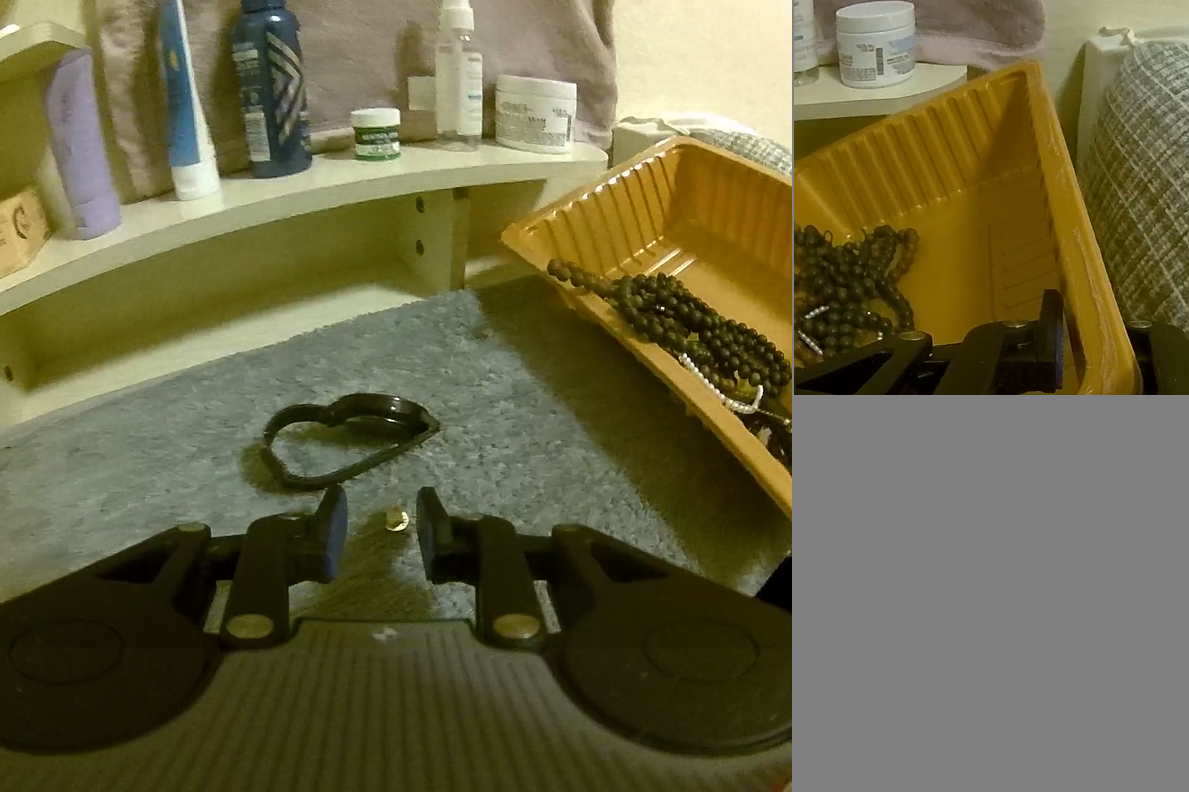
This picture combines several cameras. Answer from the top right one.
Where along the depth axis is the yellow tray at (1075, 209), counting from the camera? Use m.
0.145 metres
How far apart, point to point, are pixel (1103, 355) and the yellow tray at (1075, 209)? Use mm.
59 millimetres
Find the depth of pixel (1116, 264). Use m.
0.264 metres
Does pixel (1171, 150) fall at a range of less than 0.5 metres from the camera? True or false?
true
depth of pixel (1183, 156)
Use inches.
9.3 inches
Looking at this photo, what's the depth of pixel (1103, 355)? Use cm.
9.4 centimetres
